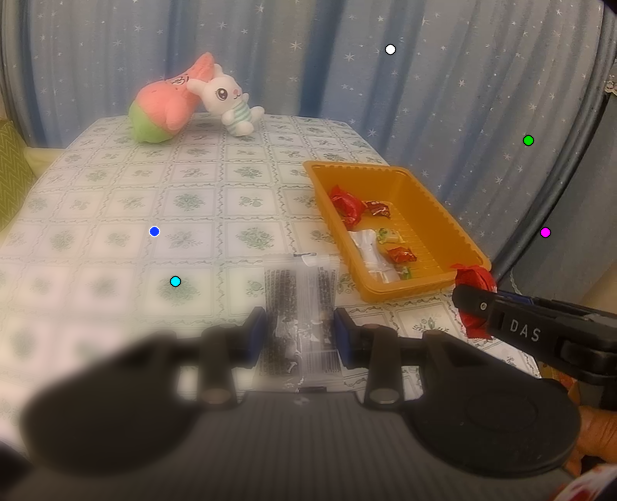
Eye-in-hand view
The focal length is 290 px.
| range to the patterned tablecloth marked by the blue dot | 37.1 cm |
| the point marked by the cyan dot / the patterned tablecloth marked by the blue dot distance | 9.9 cm |
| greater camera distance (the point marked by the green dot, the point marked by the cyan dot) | the point marked by the green dot |
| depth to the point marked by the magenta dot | 91.2 cm |
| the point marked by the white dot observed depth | 73.8 cm |
